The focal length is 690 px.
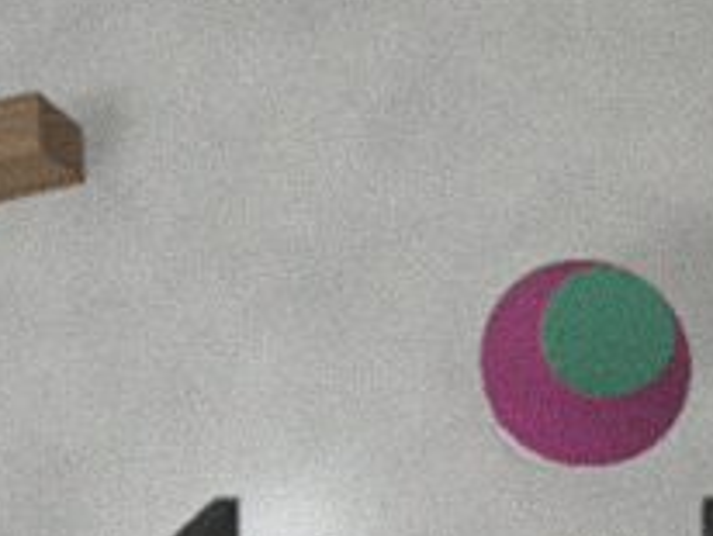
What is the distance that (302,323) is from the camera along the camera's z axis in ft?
1.090

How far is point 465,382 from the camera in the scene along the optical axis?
1.012 ft

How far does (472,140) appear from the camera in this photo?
341 millimetres

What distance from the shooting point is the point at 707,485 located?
27.6 centimetres

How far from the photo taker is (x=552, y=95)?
0.339 m

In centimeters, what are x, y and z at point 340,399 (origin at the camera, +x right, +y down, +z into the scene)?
(-0.4, 6.0, 31.8)

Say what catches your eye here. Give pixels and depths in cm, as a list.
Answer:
- bottle [590,350]: 15.6 cm

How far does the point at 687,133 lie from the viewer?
320 millimetres

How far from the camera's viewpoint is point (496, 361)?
197mm

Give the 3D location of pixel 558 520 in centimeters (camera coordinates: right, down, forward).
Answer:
(8.8, 10.7, 28.5)

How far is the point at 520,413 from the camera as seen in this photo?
19.1 cm
